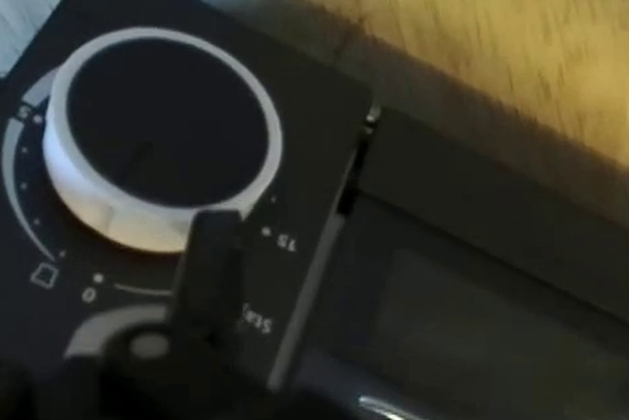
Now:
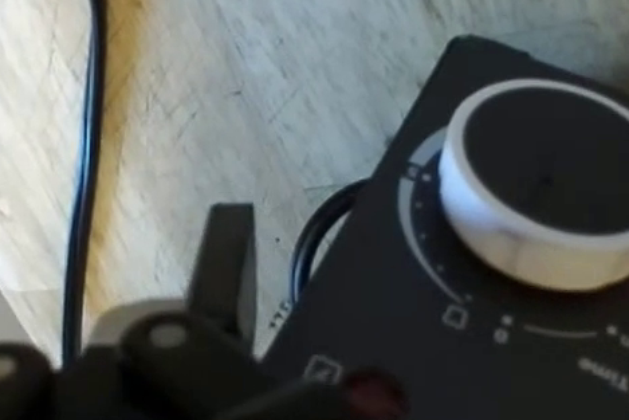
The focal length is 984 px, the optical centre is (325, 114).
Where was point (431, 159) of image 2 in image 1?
[42, 102]
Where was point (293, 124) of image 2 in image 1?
out of view
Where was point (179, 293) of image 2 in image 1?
out of view
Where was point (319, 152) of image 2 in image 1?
out of view
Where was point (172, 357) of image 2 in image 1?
on the gripper
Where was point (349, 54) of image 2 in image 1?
out of view
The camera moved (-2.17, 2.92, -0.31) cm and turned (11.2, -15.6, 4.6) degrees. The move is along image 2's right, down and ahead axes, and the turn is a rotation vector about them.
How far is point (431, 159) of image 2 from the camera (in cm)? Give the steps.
In image 1: (42, 102)
Lens distortion: small
Without the rotation = (42, 102) rotated by (-11.2, 15.6, -4.6) degrees = (323, 306)
Disparity in y = 306 − 159 = 147 px
Pixels from centre = 306 − 114 = 192 px
Depth = (focal length × move down − pixels from centre × move ahead) / disparity = (984 × 2.92 − 192 × (-0.31)) / 147 = (2873.28 − (-59.52)) / 147 = 2932.8 / 147 = 20.0 cm
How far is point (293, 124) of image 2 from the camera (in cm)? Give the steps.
In image 1: out of view, so can't triangulate
Depth by eye ≈ 30.7 cm
